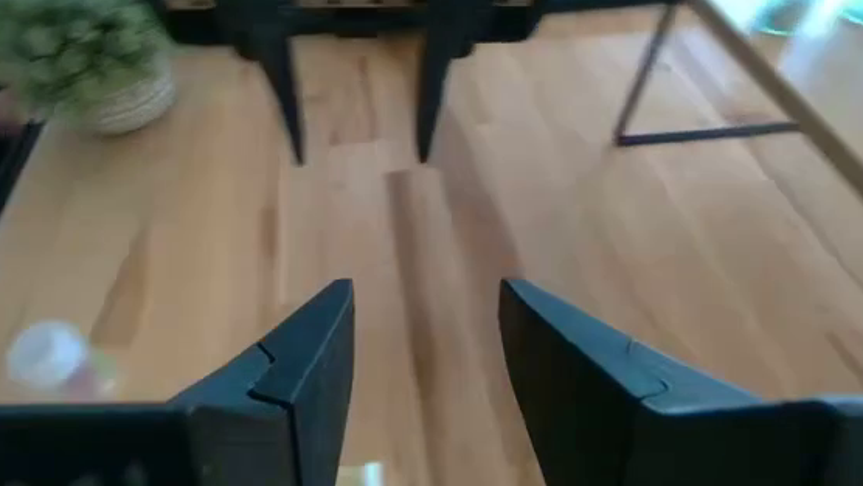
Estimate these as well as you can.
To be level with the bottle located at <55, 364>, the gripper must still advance 0.124 meters.
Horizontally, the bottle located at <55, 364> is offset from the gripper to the left.
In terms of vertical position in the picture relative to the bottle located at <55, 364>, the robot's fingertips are further up.
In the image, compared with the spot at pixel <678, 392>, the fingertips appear higher.
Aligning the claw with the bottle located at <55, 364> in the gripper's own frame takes 0.188 meters to the left and 0.114 meters down.
